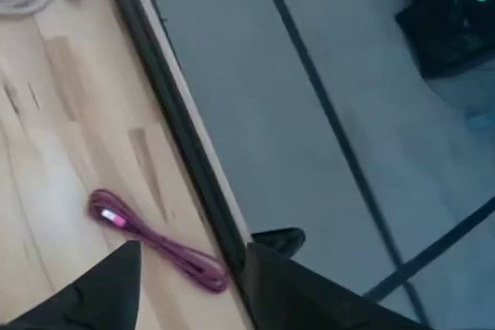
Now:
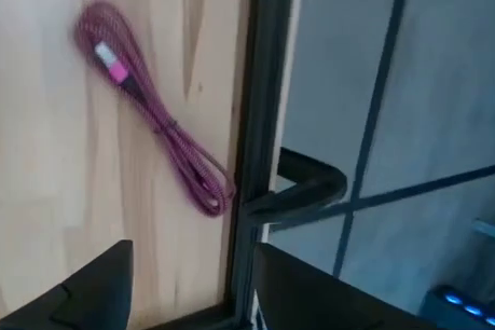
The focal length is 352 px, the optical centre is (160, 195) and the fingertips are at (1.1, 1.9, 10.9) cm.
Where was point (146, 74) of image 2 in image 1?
[136, 217]
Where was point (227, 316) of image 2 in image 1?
out of view
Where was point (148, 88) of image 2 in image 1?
[140, 224]
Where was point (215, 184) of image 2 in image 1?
[212, 270]
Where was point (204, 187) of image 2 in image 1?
[205, 274]
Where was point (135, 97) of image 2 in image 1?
[134, 232]
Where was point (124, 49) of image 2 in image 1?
[119, 208]
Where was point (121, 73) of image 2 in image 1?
[121, 221]
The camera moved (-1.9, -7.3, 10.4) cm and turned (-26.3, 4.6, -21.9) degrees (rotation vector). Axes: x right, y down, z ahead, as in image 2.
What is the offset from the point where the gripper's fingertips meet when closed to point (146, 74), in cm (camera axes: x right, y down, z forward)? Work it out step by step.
In image 1: (136, 217)
Lens distortion: small
With the camera's turn undone = (136, 217) rotated by (26.3, -4.6, 21.9) degrees = (130, 33)
Shift in y = 33 - 74 = -41 px
Pixels from centre = 33 - 195 = -162 px
Depth = (focal length · move down - pixels from centre · move ahead) / shift = (352 · (-7.3) - (-162) · 10.4) / (-41) = (-2569.6 - (-1684.8)) / (-41) = -884.8 / (-41) = 21.6 cm
Right of the camera = (x - centre x) · depth / focal length = (146 - 160) · 21.6 / 352 = -0.9 cm
Down from the camera = (y - centre y) · depth / focal length = (74 - 195) · 21.6 / 352 = -7.4 cm
From the fingertips = (right, down, depth) - fingertips = (-0.9, -7.4, 21.6) - (1.1, 1.9, 10.9) = (-2.0, -9.3, 10.7) cm
Between the fingers? no
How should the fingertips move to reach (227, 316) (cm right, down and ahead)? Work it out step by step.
In image 1: out of view, so can't triangulate
Depth ≈ 32.5 cm
Right of the camera = (x - centre x) · depth / focal length = (227 - 160) · 32.5 / 352 = 6.2 cm
Down from the camera = (y - centre y) · depth / focal length = (316 - 195) · 32.5 / 352 = 11.2 cm
From the fingertips = (right, down, depth) - fingertips = (6.2, 11.2, 32.5) - (1.1, 1.9, 10.9) = (5.1, 9.3, 21.6) cm
Between the fingers? no
